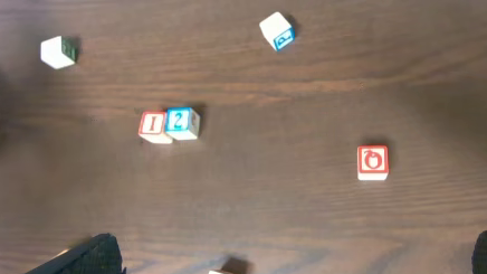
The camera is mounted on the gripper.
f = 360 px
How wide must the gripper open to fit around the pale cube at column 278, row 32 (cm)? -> 3.5 cm
